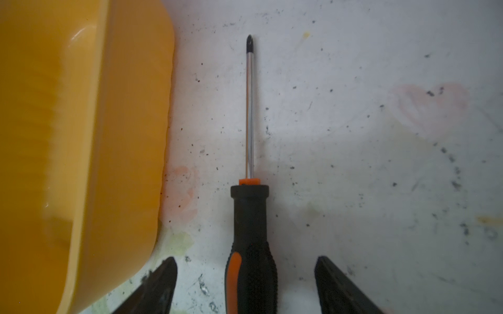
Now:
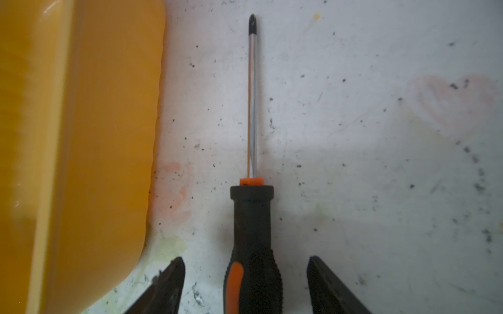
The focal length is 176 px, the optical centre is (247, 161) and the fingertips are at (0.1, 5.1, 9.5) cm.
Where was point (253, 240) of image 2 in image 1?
[250, 233]
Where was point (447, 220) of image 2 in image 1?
[428, 215]
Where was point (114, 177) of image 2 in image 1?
[132, 178]
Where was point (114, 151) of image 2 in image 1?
[132, 156]
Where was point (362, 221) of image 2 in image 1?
[350, 216]
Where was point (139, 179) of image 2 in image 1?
[152, 181]
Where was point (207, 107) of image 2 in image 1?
[211, 117]
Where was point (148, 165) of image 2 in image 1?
[160, 169]
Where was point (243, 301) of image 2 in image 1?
[241, 285]
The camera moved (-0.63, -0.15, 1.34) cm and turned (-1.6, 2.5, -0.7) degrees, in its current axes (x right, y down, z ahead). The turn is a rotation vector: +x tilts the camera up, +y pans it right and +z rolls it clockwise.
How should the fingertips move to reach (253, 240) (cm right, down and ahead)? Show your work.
Same point in image 1: (250, 233)
Lens distortion: small
With the camera's turn undone = (250, 233) rotated by (1.6, -2.5, 0.7) degrees = (241, 227)
Parallax in y = 227 - 240 = -13 px
Pixels from centre = 227 - 161 = 66 px
Depth = (focal length × move down - pixels from centre × move ahead) / parallax = (176 × (-0.15) - 66 × 1.34) / (-13) = (-26.4 - 88.44) / (-13) = -114.84 / (-13) = 8.8 cm
Right of the camera ≈ 0.3 cm
Down from the camera ≈ 3.7 cm
Offset = (right, down, depth) - fingertips = (0.3, 3.7, 8.8) - (0.1, 5.1, 9.5) = (0.2, -1.4, -0.7) cm
Is that point where the fingertips would close? maybe
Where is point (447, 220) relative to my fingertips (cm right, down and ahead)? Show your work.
Same point in image 1: (428, 215)
Lens distortion: small
With the camera's turn undone = (428, 215) rotated by (1.6, -2.5, 0.7) degrees = (411, 210)
Parallax in x = 411 - 447 = -36 px
Pixels from centre = 411 - 247 = 164 px
Depth = (focal length × move right - pixels from centre × move ahead) / parallax = (176 × (-0.63) - 164 × 1.34) / (-36) = (-110.88 - 219.76) / (-36) = -330.64 / (-36) = 9.2 cm
Right of the camera ≈ 10.5 cm
Down from the camera ≈ 2.9 cm
Offset = (right, down, depth) - fingertips = (10.5, 2.9, 9.2) - (0.1, 5.1, 9.5) = (10.4, -2.2, -0.3) cm
Is that point where the fingertips would close? no
